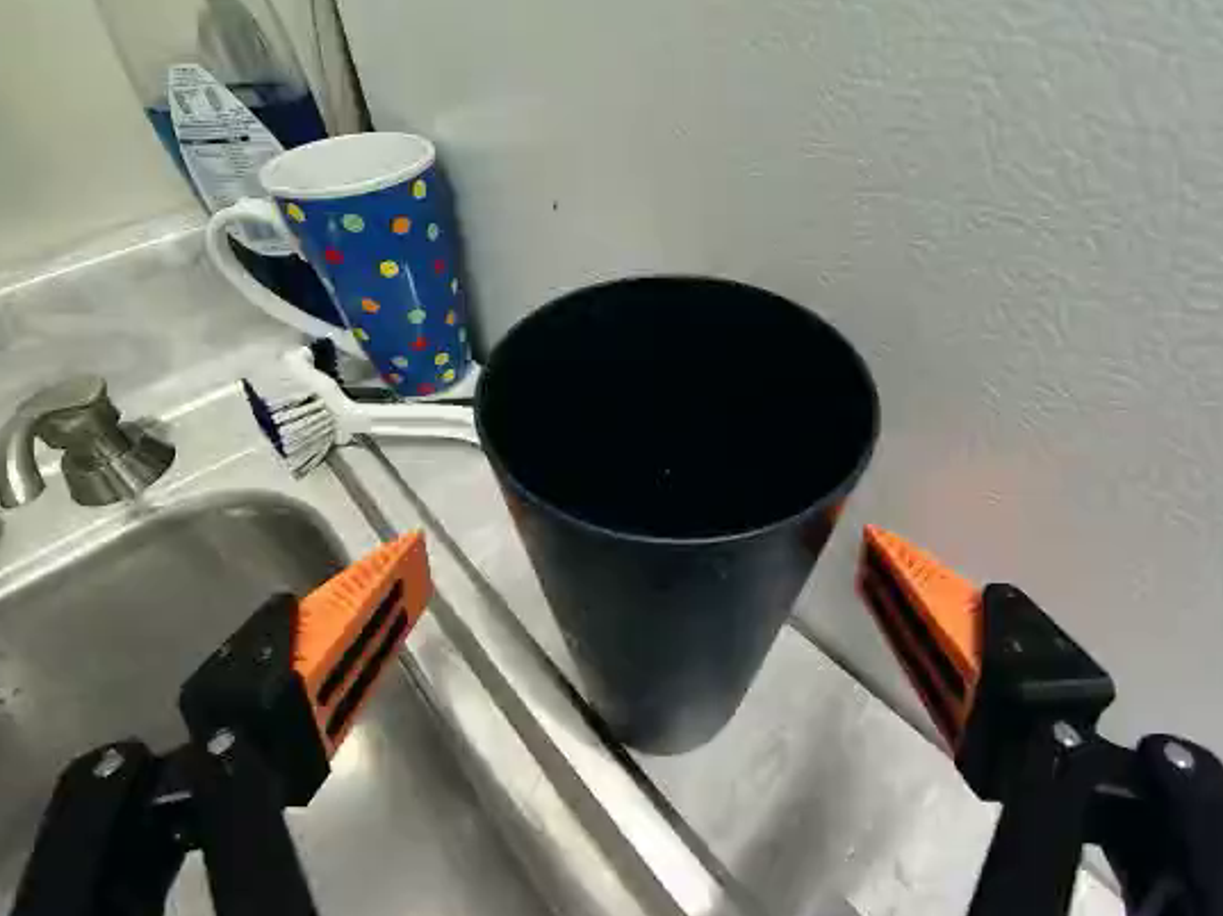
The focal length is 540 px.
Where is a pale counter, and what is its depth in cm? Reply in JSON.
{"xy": [814, 841], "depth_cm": 19.5}
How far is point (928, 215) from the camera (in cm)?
12.9
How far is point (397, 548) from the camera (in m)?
0.16
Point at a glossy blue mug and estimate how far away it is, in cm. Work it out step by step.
Pixel: (379, 274)
Opposite edges: (235, 285), (456, 256)
Apparent span = √((456 - 235)² + (285 - 256)²) = 223 px
Physical span ≈ 12.6 cm
Distance = focal length × physical span / apparent span = 540 × 12.6 / 223 = 30.5 cm
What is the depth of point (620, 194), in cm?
21.0
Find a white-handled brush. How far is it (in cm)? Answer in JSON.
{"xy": [313, 420], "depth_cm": 30.4}
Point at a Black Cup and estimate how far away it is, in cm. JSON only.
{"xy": [672, 602], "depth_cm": 10.9}
